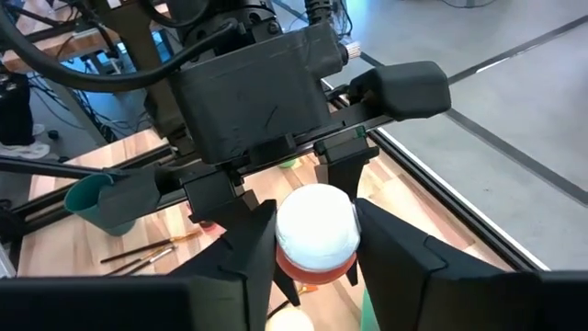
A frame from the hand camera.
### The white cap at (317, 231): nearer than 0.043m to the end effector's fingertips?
yes

